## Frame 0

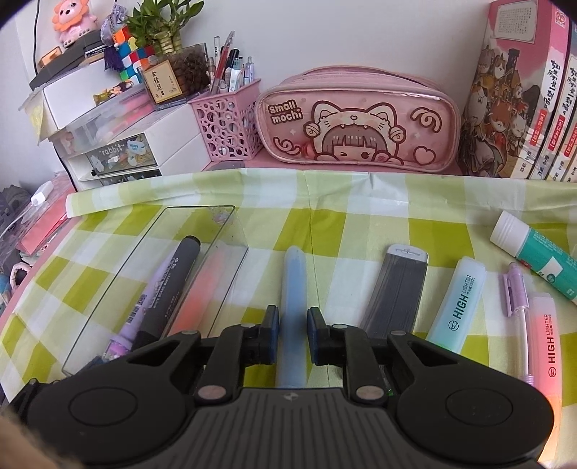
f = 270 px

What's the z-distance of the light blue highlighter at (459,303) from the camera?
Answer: 14.1 centimeters.
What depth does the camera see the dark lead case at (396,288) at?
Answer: 17.0 centimeters.
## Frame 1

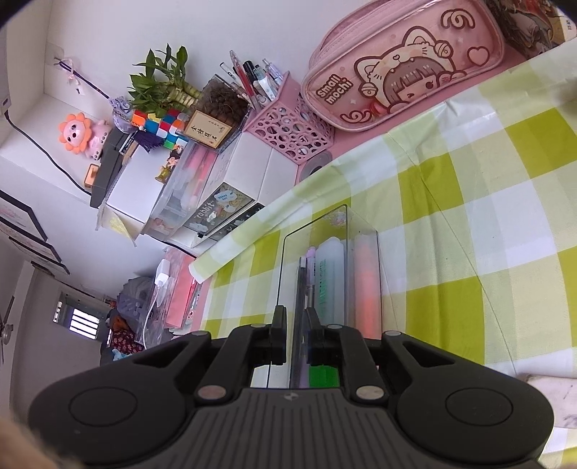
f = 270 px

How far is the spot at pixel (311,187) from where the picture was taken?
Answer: 27.7 centimeters.
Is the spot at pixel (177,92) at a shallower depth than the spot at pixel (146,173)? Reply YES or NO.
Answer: YES.
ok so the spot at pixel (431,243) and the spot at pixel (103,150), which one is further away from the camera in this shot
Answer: The spot at pixel (103,150).
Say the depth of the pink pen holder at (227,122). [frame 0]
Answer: 31.0 centimeters.
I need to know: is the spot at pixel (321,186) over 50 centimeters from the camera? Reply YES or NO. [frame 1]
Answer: NO.
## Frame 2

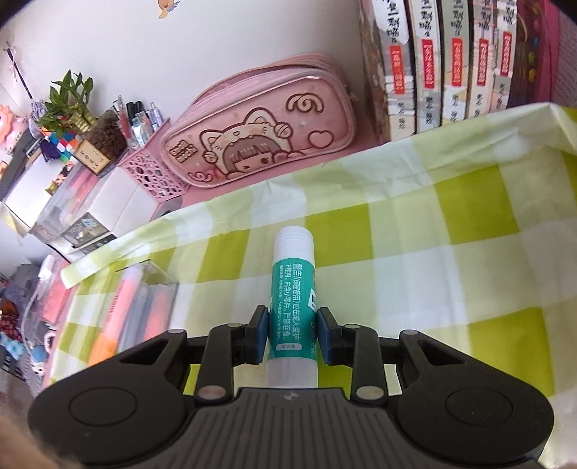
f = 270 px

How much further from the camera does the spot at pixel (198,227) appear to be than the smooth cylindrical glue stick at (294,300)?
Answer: 15.5 centimeters.
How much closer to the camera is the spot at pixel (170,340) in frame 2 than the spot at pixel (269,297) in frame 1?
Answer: 22.3 centimeters.
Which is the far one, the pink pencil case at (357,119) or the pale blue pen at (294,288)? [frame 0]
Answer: The pink pencil case.
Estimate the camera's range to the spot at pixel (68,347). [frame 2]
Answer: 30.4 centimeters.
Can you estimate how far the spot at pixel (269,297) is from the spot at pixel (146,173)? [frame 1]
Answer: 26.3 centimeters.
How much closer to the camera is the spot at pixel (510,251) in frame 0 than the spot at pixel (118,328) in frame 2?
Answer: 3.0 centimeters.
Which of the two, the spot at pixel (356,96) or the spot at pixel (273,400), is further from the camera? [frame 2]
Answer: The spot at pixel (356,96).
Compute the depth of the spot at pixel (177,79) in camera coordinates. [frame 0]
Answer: 27.3 centimeters.
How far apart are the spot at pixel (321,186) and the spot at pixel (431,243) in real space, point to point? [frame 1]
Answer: 13.7 centimeters.
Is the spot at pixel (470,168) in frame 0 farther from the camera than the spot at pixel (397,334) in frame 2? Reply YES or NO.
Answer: YES.
